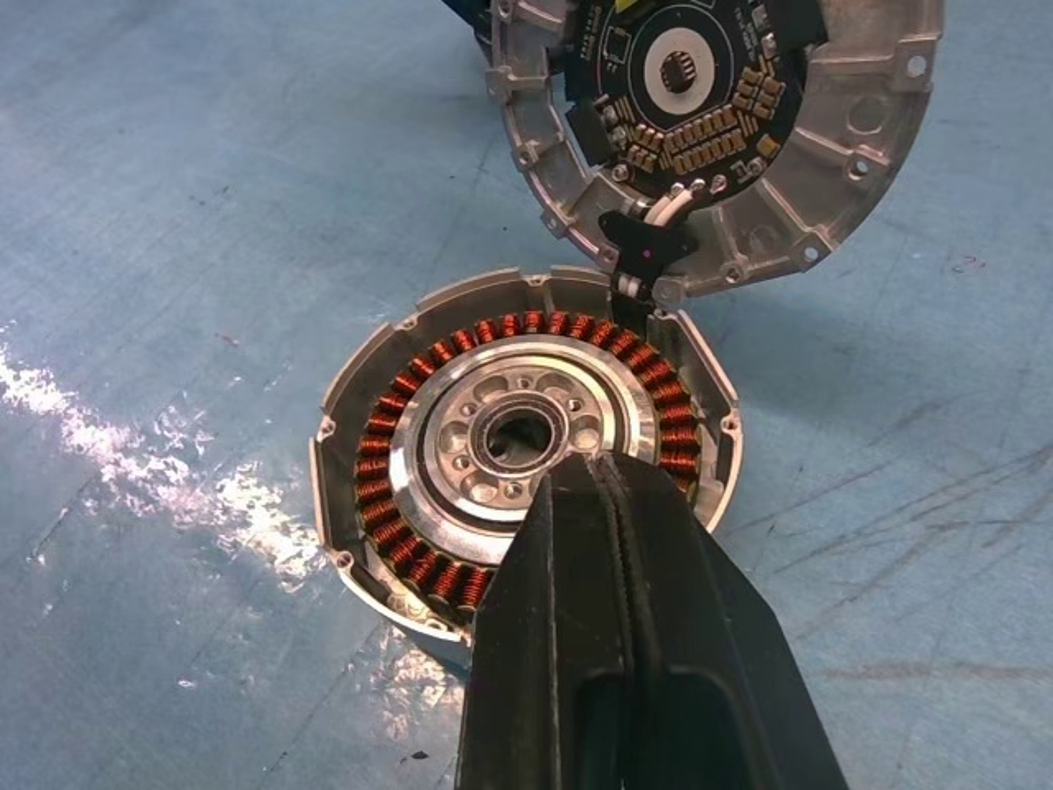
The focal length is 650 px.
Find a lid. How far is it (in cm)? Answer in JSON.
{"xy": [754, 119], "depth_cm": 12.8}
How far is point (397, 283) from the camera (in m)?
0.224
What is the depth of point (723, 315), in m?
0.192
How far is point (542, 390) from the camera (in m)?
0.158
